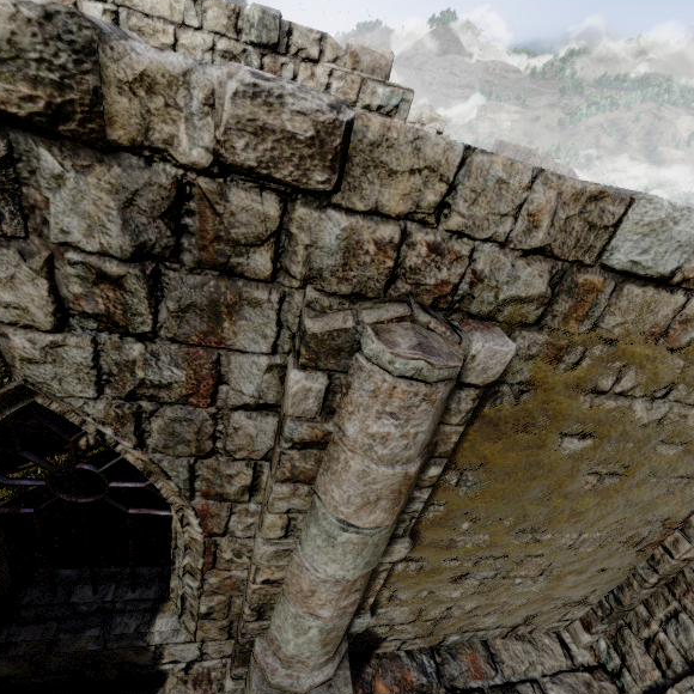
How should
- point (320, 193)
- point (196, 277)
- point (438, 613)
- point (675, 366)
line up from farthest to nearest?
point (438, 613), point (675, 366), point (196, 277), point (320, 193)

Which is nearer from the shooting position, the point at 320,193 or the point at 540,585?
the point at 320,193

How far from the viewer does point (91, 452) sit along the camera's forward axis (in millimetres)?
7574

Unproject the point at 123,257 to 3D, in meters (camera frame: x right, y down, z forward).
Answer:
(-1.13, -0.45, 1.95)

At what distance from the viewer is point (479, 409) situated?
2.98 meters

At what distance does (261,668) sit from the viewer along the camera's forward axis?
12.1 ft

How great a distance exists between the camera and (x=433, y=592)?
4.51 metres

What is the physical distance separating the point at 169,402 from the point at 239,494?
3.39 feet

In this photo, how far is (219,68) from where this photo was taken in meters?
1.62

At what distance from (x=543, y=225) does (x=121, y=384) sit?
2.69m

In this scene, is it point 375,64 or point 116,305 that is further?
point 375,64

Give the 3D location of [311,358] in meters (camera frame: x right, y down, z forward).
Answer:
(-0.20, 0.07, 2.19)

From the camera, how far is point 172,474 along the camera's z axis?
278 cm

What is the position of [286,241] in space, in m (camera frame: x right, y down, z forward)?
(-0.32, -0.56, 2.04)

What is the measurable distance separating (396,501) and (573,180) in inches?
87.0

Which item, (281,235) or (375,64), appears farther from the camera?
(375,64)

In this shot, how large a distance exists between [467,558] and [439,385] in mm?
3034

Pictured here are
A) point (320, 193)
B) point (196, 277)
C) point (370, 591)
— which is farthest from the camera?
point (370, 591)

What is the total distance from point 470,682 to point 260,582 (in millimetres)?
4001

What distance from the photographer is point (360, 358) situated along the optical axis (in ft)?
7.19

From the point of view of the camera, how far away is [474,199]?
210 cm

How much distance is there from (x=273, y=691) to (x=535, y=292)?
14.1 ft

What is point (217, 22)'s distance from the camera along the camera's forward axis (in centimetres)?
463
